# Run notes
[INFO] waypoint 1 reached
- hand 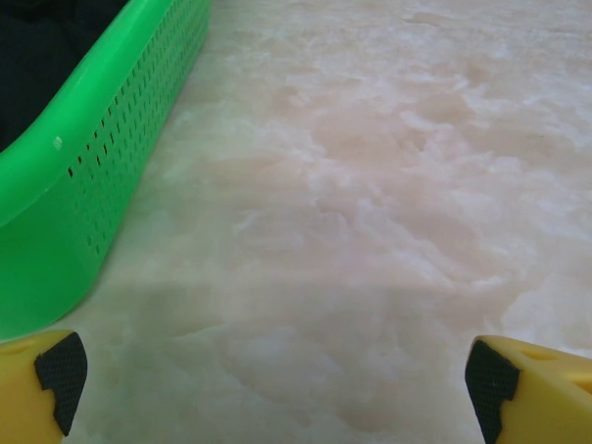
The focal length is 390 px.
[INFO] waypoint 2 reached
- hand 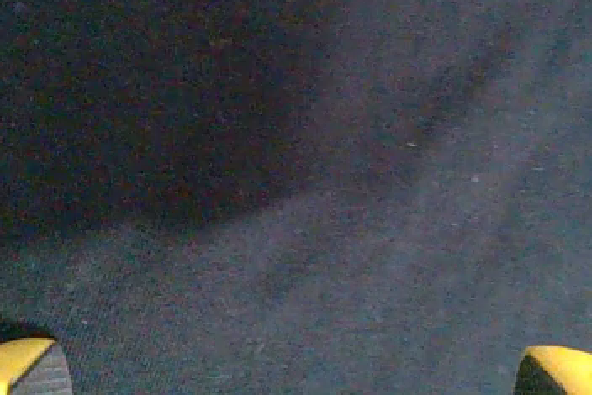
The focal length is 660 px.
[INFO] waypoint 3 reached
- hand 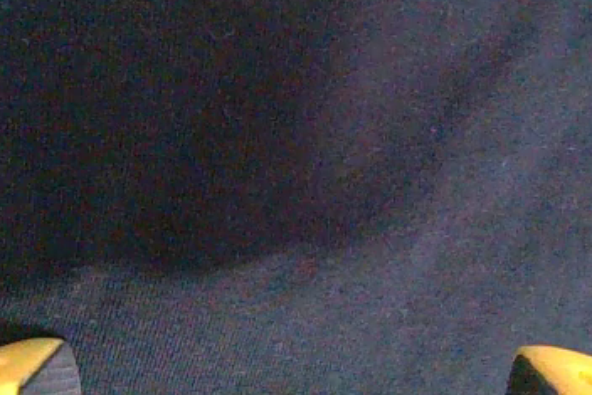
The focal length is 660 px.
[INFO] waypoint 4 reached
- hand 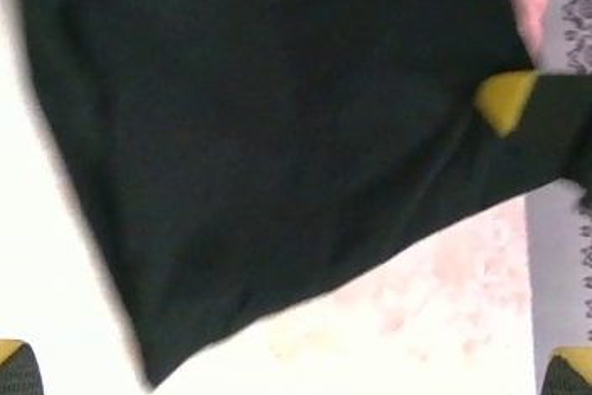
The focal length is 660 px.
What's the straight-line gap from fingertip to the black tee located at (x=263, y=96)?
10.1 inches
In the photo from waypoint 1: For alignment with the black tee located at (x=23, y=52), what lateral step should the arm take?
5.3 inches left
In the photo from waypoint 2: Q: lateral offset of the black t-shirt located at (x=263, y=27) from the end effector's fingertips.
0.2 inches left
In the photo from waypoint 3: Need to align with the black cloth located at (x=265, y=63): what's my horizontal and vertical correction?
0.2 inches left and 1.4 inches up
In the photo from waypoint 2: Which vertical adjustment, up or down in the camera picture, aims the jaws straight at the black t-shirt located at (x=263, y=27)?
up
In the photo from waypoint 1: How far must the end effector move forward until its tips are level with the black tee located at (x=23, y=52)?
6.0 inches
